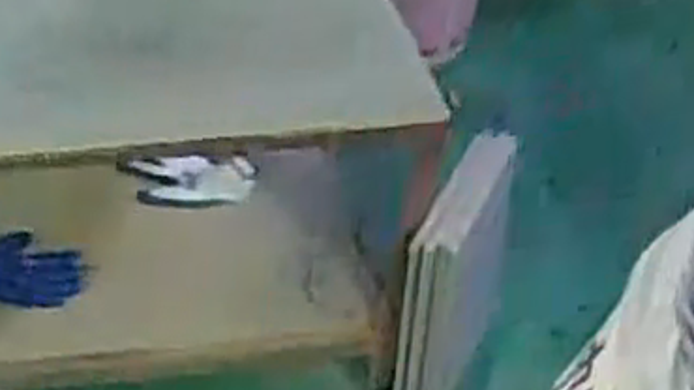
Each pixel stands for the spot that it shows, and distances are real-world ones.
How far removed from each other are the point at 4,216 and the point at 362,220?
1.553 feet

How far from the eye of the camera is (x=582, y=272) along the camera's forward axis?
196.4cm

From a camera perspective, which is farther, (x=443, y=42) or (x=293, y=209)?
(x=443, y=42)

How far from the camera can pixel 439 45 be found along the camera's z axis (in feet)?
7.195

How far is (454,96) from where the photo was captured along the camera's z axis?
7.584ft

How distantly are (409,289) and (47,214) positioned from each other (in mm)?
486

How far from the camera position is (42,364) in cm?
173.3

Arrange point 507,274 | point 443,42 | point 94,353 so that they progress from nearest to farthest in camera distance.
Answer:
1. point 94,353
2. point 507,274
3. point 443,42

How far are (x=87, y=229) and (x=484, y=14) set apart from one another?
2.523 feet

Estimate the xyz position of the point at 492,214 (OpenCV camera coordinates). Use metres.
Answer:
(0.197, 0.027, 1.876)

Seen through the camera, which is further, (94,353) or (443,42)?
(443,42)

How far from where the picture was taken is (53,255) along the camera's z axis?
178.4 cm

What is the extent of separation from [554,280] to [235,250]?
0.455 m

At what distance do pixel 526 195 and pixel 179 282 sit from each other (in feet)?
1.580

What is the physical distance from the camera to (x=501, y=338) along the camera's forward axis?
1.929m

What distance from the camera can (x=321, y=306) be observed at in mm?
1790

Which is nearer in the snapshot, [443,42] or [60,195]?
[60,195]

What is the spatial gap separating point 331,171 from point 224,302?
9.18 inches

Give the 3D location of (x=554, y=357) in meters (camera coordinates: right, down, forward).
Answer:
(0.297, 0.233, 1.978)

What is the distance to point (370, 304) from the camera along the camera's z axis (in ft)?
5.905

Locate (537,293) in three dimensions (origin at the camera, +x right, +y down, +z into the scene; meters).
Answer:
(0.266, 0.138, 1.932)

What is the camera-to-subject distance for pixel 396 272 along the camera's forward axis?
1.792m

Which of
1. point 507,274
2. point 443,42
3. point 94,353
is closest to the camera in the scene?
point 94,353
